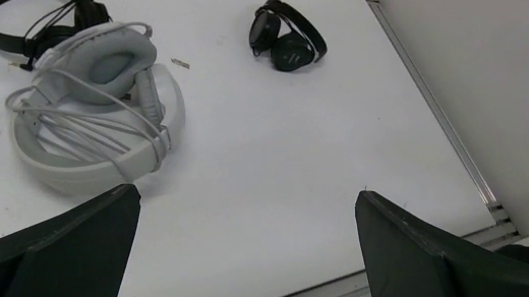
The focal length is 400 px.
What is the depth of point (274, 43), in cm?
70.8
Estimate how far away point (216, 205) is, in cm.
54.3
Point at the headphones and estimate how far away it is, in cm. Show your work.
Position in the image: (300, 47)
Endpoints: (254, 19), (319, 59)
Apparent size = √((319 - 254)² + (59 - 19)²) = 76 px
True size ≈ 13.8 cm
Distance from the camera = focal length × true size / apparent size = 400 × 13.8 / 76 = 72.6 cm
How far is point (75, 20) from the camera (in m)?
0.552
